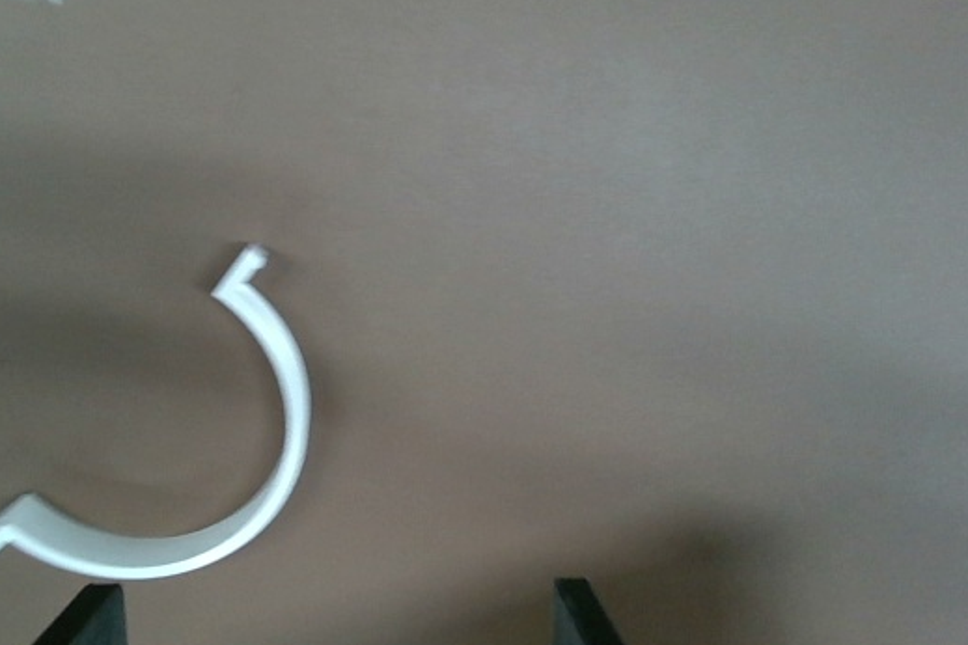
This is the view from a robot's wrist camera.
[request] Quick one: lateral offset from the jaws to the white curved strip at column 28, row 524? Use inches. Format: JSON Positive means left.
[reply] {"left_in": 6.2}
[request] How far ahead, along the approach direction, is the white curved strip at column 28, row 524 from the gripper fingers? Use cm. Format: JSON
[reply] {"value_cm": 16.9}
